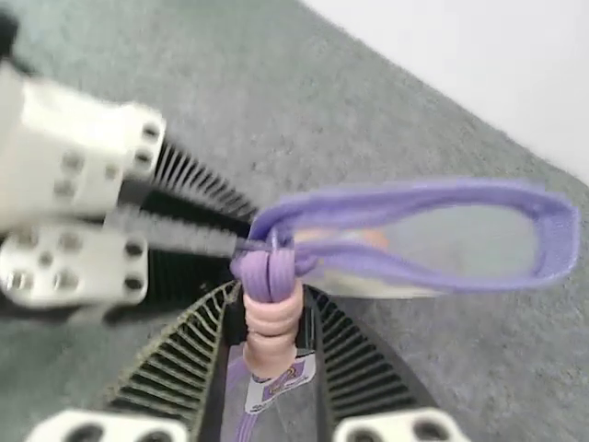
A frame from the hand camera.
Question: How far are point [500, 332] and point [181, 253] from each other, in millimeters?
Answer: The vector from point [500, 332] to point [181, 253] has a length of 312 mm.

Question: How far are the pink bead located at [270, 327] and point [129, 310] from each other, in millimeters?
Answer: The vector from the pink bead located at [270, 327] to point [129, 310] has a length of 47 mm.

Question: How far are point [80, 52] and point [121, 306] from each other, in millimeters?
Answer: The vector from point [80, 52] to point [121, 306] has a length of 395 mm.

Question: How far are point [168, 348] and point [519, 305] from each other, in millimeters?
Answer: The vector from point [168, 348] to point [519, 305] has a length of 366 mm.

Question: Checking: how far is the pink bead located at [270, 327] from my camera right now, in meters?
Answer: From where the picture was taken, the pink bead located at [270, 327] is about 0.105 m away.

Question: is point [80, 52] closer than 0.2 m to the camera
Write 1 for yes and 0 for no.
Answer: 0

